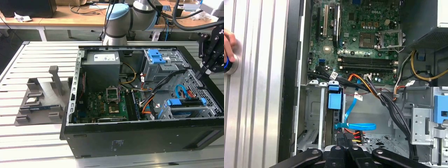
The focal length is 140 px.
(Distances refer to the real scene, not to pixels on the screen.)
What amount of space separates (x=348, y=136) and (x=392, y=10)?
0.381m

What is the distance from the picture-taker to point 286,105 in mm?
221

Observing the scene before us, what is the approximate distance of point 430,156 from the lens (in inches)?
9.15

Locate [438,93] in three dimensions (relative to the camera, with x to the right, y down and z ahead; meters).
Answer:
(0.173, 0.013, 0.230)

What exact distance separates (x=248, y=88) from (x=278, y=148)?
0.864ft

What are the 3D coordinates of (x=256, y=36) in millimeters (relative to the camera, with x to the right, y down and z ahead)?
(-234, -146, 409)

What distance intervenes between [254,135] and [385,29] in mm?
477

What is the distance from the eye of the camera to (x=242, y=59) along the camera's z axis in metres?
0.406

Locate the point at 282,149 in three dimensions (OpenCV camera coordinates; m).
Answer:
(-0.084, 0.102, 0.218)

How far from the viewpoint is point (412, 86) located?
29.3 cm

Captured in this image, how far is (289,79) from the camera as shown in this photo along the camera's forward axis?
22.3cm

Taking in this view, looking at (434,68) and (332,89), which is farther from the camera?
(434,68)

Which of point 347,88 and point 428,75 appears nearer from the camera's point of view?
point 347,88

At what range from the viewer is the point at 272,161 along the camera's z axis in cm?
39.1

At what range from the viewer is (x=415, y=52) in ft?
1.203

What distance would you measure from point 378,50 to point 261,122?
38.7 cm

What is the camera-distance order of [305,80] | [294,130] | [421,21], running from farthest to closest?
1. [305,80]
2. [421,21]
3. [294,130]

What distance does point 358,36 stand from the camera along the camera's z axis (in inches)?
15.15

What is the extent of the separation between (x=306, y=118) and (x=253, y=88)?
0.585ft

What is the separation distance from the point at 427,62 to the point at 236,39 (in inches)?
22.08

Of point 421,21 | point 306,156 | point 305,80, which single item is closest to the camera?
point 306,156

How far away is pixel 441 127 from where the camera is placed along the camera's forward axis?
226 millimetres

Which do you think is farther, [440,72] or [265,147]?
[265,147]
